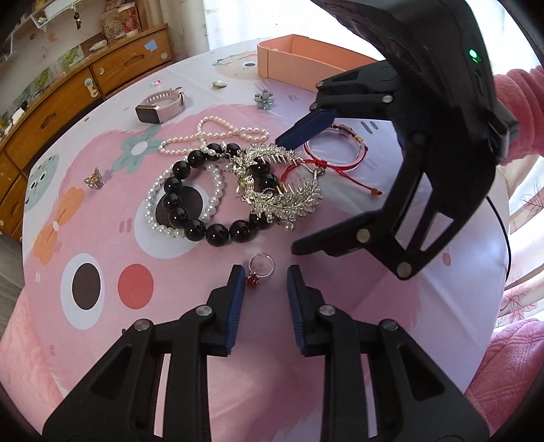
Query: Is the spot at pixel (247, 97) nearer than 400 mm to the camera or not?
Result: yep
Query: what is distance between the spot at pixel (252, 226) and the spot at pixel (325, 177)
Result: 77 mm
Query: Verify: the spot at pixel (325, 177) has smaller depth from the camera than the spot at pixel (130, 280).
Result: nope
